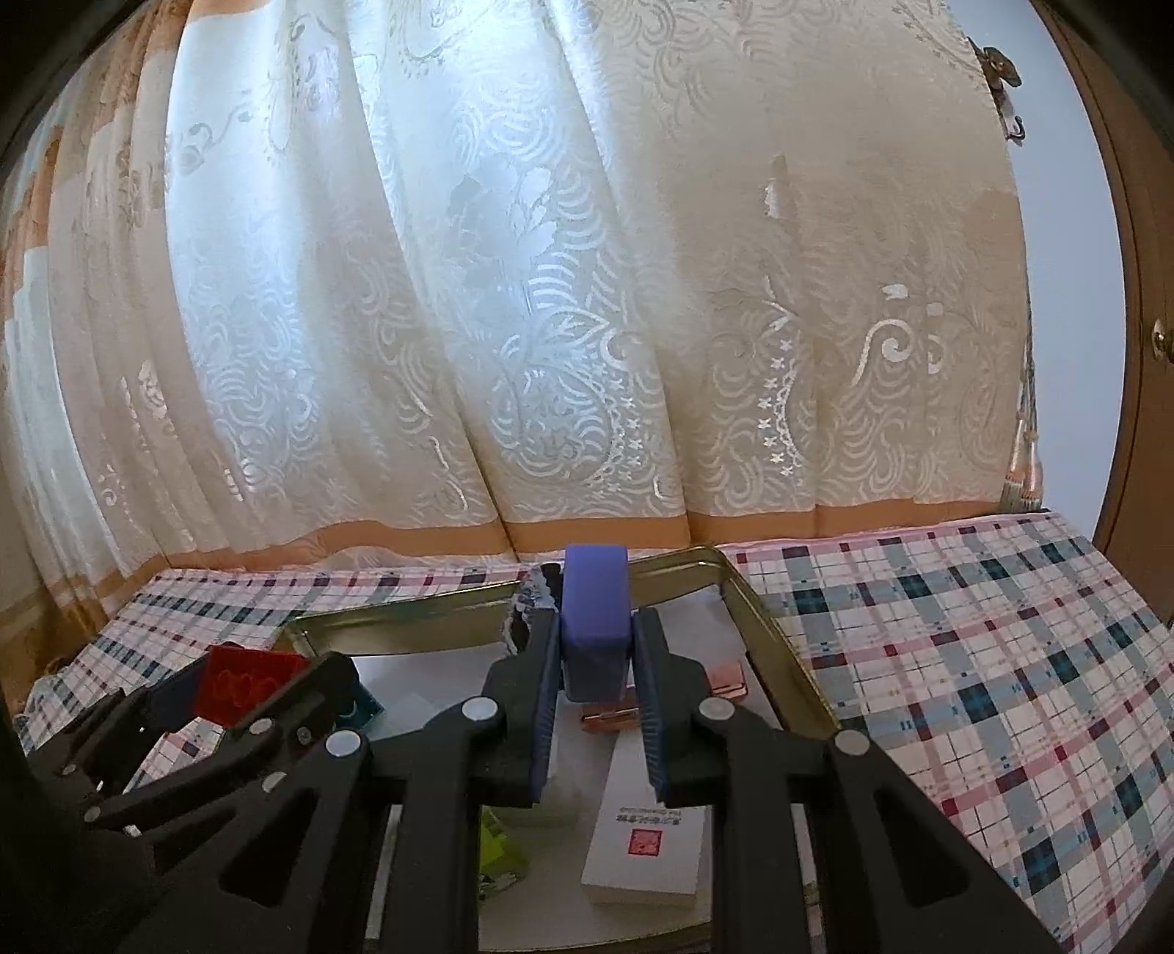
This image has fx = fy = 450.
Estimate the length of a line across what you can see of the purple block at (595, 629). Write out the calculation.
True size ≈ 5.0 cm
Endpoints: (595, 545), (595, 703)
Size in the image = 703 − 545 = 158 px
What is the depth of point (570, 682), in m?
0.13
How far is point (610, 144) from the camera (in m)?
0.22
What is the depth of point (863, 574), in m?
0.28
